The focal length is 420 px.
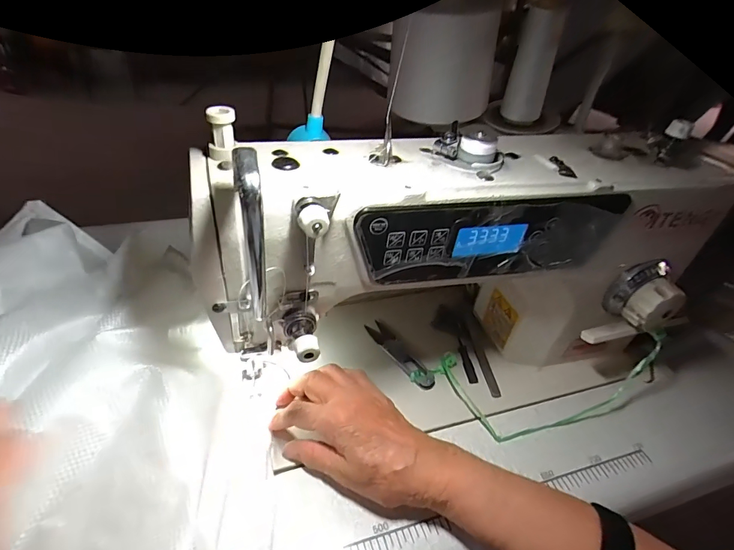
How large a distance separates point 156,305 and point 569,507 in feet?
1.12

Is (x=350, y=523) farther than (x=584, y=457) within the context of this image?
No

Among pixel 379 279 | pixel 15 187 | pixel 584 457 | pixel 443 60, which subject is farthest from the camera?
pixel 15 187

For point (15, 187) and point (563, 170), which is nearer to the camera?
point (563, 170)

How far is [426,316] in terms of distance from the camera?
0.48 metres

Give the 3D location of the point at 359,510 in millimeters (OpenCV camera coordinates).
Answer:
(-6, 177, 312)

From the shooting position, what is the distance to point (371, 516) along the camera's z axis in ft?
1.01

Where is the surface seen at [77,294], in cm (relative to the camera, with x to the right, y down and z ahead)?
(-23.2, 1.5, 33.0)

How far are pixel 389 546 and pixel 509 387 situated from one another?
18.7cm

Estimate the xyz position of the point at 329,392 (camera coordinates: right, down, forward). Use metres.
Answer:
(-0.031, 0.097, 0.341)

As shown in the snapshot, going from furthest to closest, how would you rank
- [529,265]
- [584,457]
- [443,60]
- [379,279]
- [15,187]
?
[15,187] → [443,60] → [584,457] → [529,265] → [379,279]

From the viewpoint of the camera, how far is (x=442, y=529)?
0.31 metres

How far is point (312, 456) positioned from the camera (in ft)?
1.05

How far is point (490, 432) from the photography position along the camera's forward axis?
373mm

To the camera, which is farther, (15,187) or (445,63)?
(15,187)

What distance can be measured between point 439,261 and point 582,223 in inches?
4.20

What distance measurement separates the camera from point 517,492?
0.30 meters

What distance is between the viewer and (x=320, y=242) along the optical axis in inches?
10.39

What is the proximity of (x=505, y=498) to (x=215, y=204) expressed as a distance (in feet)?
0.89

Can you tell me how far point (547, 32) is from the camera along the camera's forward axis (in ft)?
1.86

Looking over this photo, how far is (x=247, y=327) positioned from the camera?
1.014ft

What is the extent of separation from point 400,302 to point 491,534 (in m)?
0.26

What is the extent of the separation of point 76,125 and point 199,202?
1721 millimetres
